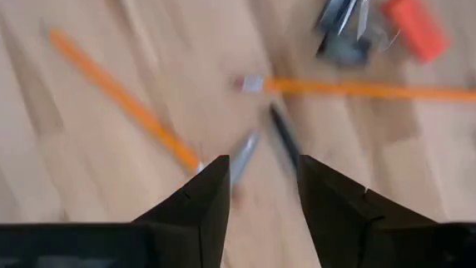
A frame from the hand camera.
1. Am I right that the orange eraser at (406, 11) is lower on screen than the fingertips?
No.
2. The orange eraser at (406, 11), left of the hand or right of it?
With the gripper as reference, the orange eraser at (406, 11) sits to the right.
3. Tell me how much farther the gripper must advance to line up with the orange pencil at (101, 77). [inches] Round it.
The orange pencil at (101, 77) lies ahead of the gripper tips, along the gripper axis, by 5 inches.
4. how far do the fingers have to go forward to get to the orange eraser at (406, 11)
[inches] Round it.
The forward offset of the orange eraser at (406, 11) from the gripper's fingertips along the approach axis is 4 inches.
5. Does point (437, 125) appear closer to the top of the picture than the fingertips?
Yes.
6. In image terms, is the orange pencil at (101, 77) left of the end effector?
yes
